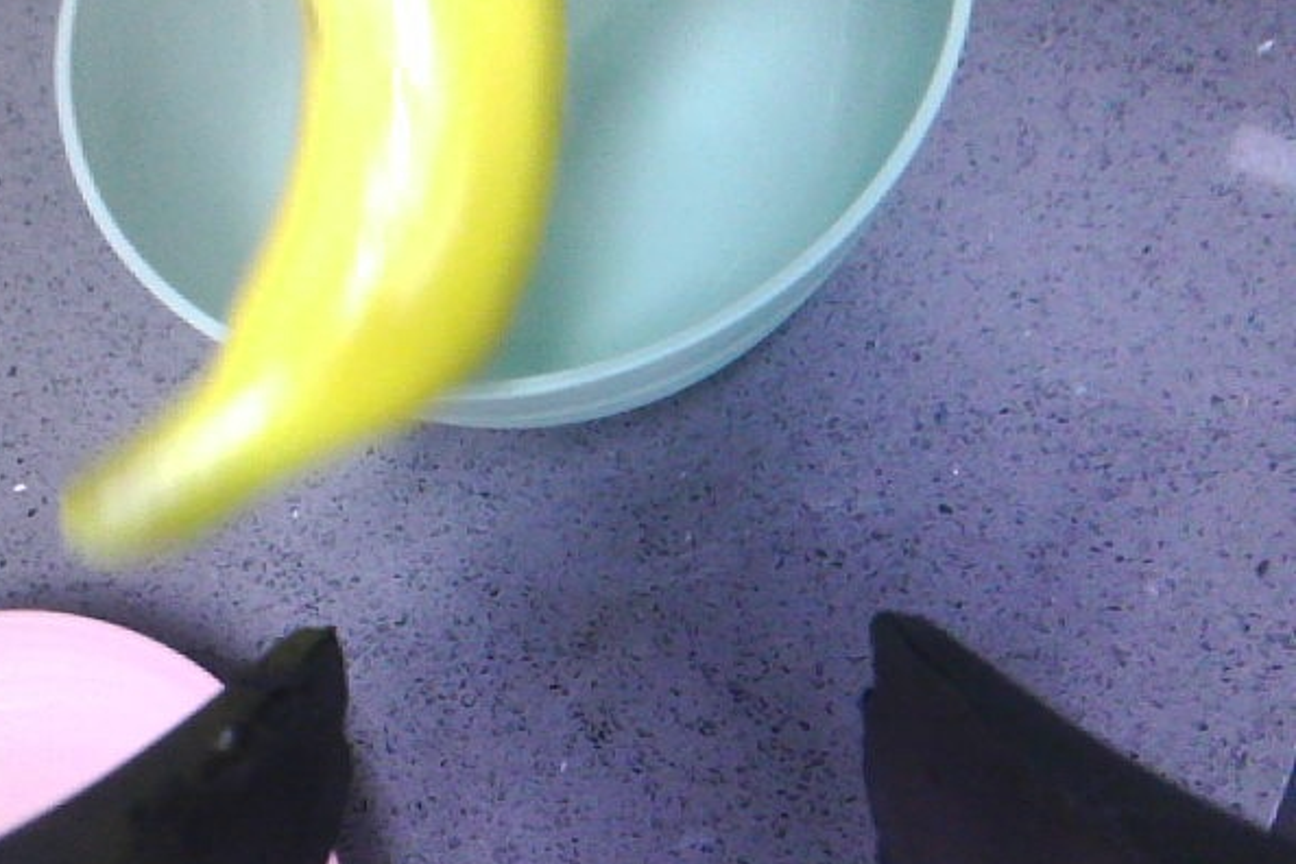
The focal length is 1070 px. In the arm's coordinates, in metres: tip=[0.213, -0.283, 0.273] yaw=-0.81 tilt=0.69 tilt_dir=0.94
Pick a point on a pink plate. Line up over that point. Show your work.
Pink plate: at (22, 703)
Spot straight below the gripper: (663, 782)
Gap right in the picture ~ -0.160 m
Gap up in the picture ~ 0.014 m
Picture right, in the arm's axes = (cos(yaw), sin(yaw)) = (cos(-0.81), sin(-0.81)) = (0.689, -0.724)
Picture up, in the arm's axes = (-sin(yaw), cos(yaw)) = (0.724, 0.689)
Move = gap right * picture right + gap up * picture up = -0.160 * (0.689, -0.724) + 0.014 * (0.724, 0.689) = (-0.100, 0.125) m
Target = tip + move = (0.213, -0.283) + (-0.100, 0.125) = (0.113, -0.158) m
Distance to move = sqrt((-0.100)**2 + 0.125**2) = 0.160 m
Lined up before moving (within 0.02 m)? 0.160 >= 0.02, so no
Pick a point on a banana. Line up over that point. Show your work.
Banana: at (391, 267)
Spot straight below the gripper: (663, 782)
Gap right in the picture ~ -0.033 m
Gap up in the picture ~ 0.066 m
Picture right, in the arm's axes = (cos(yaw), sin(yaw)) = (cos(-0.81), sin(-0.81)) = (0.689, -0.724)
Picture up, in the arm's axes = (-sin(yaw), cos(yaw)) = (0.724, 0.689)
Move = gap right * picture right + gap up * picture up = -0.033 * (0.689, -0.724) + 0.066 * (0.724, 0.689) = (0.025, 0.069) m
Target = tip + move = (0.213, -0.283) + (0.025, 0.069) = (0.238, -0.214) m
Distance to move = sqrt(0.025**2 + 0.069**2) = 0.073 m
Lined up before moving (within 0.02 m)? 0.073 >= 0.02, so no
